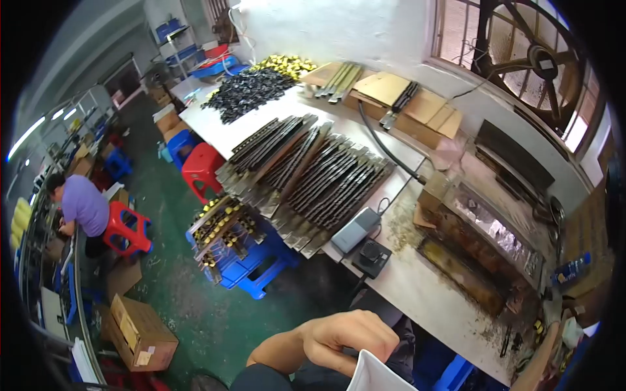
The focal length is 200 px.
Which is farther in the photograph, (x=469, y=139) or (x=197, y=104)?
(x=197, y=104)

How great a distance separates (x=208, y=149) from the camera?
1.242 meters

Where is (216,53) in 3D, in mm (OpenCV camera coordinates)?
(-931, -1418, 1371)

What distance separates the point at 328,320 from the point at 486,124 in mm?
893

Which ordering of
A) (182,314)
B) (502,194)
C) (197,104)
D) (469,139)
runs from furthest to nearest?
(197,104) > (182,314) > (469,139) > (502,194)

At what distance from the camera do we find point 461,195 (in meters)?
0.435

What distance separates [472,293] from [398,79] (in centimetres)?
87.1

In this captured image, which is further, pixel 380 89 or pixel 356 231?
pixel 380 89

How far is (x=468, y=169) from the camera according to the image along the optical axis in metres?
0.572

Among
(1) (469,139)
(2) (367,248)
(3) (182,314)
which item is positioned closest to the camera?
(2) (367,248)

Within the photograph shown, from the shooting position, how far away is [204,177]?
1.218m

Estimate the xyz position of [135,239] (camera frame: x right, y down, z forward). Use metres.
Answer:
(-1.672, 0.353, 1.297)

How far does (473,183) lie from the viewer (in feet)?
1.763

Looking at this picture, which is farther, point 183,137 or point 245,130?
point 183,137

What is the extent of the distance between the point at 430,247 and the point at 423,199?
0.128m

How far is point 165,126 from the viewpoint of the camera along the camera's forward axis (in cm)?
182.8

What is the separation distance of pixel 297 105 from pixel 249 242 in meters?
0.651

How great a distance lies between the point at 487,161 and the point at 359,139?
536 millimetres

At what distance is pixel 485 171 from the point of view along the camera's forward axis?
1.809ft

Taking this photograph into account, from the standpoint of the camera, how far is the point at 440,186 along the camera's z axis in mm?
446

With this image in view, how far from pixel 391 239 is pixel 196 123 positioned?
3.958ft

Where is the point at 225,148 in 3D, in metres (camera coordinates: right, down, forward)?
(-0.336, -0.201, 0.700)

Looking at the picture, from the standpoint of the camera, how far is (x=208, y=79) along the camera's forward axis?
1.381 metres
